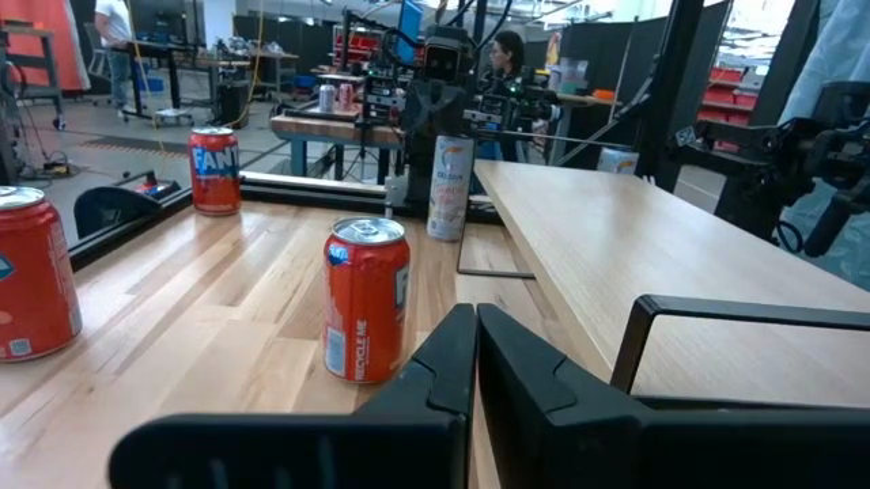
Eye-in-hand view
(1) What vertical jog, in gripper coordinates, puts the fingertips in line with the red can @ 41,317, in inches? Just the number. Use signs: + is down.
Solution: 4.2
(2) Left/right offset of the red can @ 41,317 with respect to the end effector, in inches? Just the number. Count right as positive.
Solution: -12.3
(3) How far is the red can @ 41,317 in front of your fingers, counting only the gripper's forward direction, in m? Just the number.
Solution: 0.195
